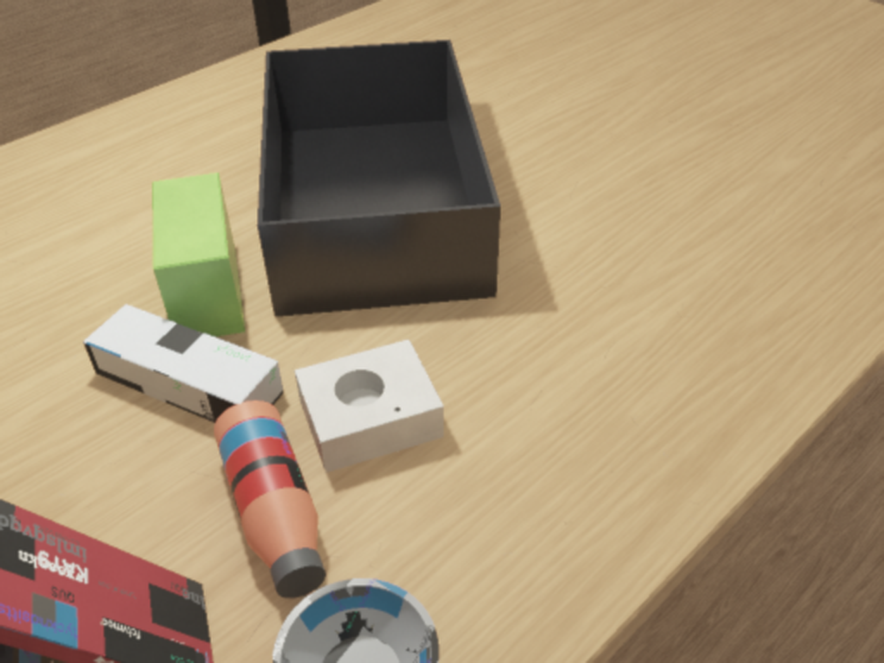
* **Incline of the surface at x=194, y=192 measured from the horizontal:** 0 degrees
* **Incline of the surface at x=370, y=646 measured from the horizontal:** 1 degree
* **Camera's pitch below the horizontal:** 43 degrees
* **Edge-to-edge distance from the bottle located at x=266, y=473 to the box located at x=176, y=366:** 0.9 centimetres
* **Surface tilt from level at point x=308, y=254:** 90 degrees
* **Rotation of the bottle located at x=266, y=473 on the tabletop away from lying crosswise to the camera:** 67 degrees
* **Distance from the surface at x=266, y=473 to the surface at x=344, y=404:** 8.0 centimetres
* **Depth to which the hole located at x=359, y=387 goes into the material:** 2.0 centimetres
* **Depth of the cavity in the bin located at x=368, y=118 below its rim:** 8.8 centimetres
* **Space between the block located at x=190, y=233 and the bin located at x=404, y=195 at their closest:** 2.4 centimetres
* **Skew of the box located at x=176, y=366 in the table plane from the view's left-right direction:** 26 degrees
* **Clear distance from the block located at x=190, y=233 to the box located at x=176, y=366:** 0.6 centimetres
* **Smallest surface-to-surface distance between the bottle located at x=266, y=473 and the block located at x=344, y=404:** 1.7 centimetres
